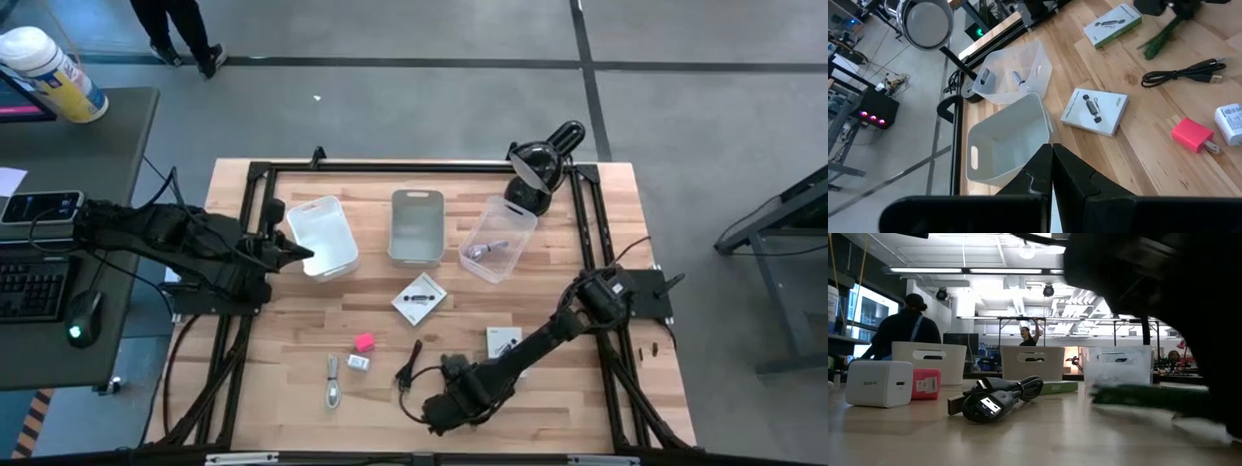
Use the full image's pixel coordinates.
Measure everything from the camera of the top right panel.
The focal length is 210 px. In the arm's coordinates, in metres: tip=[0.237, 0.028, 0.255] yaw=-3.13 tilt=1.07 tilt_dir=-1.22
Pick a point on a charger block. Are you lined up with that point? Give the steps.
Charger block: pixel (1194, 135)
Spot straight below the gripper: (1145, 225)
Offset right in the picture ~ 0.098 m
Offset up in the picture ~ 0.101 m
Picture right, in the arm's axes = (cos(yaw), sin(yaw)) = (cos(-3.13), sin(-3.13)) = (-1.000, -0.012)
Picture up, in the arm's axes = (-sin(yaw), cos(yaw)) = (0.012, -1.000)
Move = offset right * picture right + offset up * picture up = 0.098 * (-1.000, -0.012) + 0.101 * (0.012, -1.000) = (-0.097, -0.102) m
Target = tip + move = (0.237, 0.028) + (-0.097, -0.102) = (0.140, -0.074) m
Length of the move = sqrt((-0.097)**2 + (-0.102)**2) = 0.141 m
Lined up (within 0.02 m)? 0.141 >= 0.02, so no
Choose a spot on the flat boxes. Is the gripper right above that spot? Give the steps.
Flat boxes: pixel (1095, 112)
Spot straight below the gripper: (1145, 225)
Offset right in the picture ~ -0.031 m
Offset up in the picture ~ 0.200 m
Picture right, in the arm's axes = (cos(yaw), sin(yaw)) = (cos(-3.13), sin(-3.13)) = (-1.000, -0.012)
Picture up, in the arm's axes = (-sin(yaw), cos(yaw)) = (0.012, -1.000)
Move = offset right * picture right + offset up * picture up = -0.031 * (-1.000, -0.012) + 0.200 * (0.012, -1.000) = (0.033, -0.200) m
Target = tip + move = (0.237, 0.028) + (0.033, -0.200) = (0.270, -0.172) m
Length of the move = sqrt(0.033**2 + (-0.200)**2) = 0.203 m
Lined up (within 0.02 m)? 0.203 >= 0.02, so no
